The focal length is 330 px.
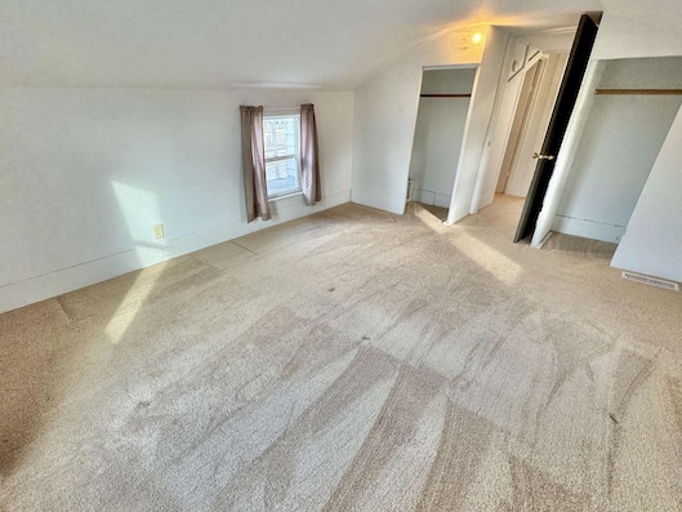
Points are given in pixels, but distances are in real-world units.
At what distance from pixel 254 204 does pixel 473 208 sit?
2.86 meters

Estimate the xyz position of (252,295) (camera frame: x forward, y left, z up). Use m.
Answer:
(2.58, 0.71, -0.32)

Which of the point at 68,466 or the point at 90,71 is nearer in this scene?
the point at 68,466

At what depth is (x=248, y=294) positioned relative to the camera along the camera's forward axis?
2.59m

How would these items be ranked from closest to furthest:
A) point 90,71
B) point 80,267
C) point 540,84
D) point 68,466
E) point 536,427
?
1. point 68,466
2. point 536,427
3. point 90,71
4. point 80,267
5. point 540,84

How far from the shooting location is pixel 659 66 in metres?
3.25

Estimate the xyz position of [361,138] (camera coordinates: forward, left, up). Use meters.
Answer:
(4.56, -0.26, 1.57)

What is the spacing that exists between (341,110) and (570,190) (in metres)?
2.82

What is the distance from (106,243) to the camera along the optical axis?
2.65 metres

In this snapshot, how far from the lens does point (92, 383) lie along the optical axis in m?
1.74

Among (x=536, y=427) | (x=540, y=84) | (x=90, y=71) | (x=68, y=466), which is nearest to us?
(x=68, y=466)

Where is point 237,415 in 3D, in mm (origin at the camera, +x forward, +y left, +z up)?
(1608, 517, -795)

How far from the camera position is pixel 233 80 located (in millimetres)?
2900

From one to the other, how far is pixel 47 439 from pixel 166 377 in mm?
549

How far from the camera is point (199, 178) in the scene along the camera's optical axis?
123 inches

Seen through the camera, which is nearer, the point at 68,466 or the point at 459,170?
the point at 68,466

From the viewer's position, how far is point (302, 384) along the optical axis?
1.80 m

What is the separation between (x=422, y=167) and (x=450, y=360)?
3.55m

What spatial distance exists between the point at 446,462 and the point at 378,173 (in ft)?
12.1

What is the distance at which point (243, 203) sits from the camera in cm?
358

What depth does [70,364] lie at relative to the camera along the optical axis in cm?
185

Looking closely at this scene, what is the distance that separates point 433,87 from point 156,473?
4.88m

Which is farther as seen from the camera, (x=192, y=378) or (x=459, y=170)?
(x=459, y=170)
